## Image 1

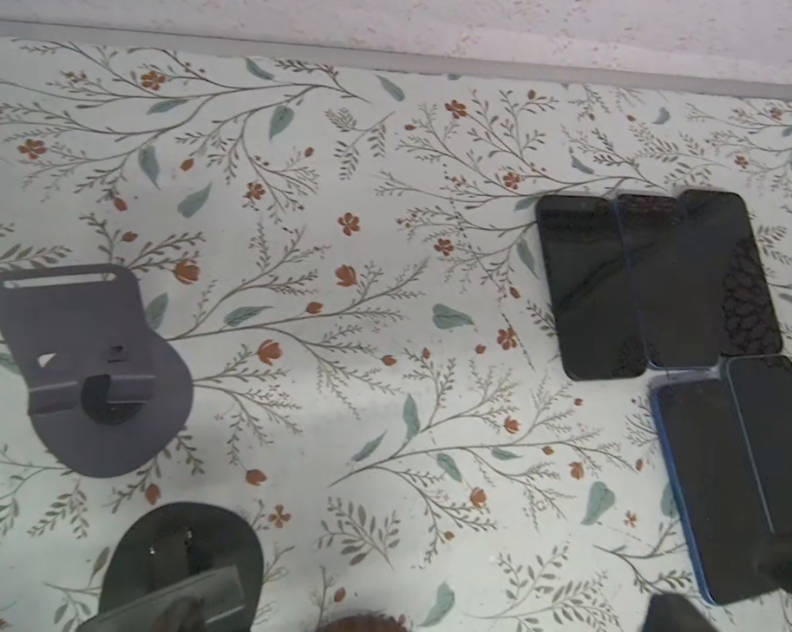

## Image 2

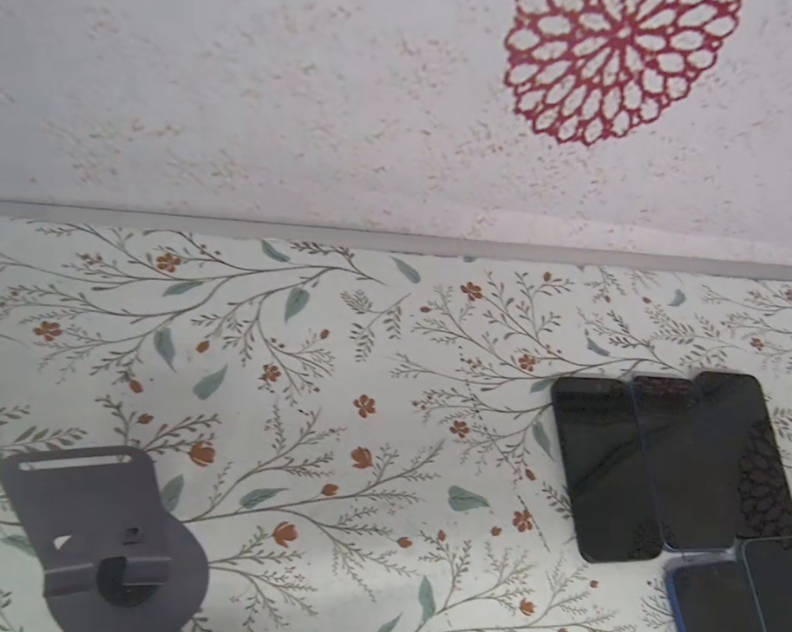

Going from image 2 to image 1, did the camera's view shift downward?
yes
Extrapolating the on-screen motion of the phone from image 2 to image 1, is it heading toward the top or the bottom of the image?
the top
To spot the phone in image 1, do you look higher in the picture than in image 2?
yes
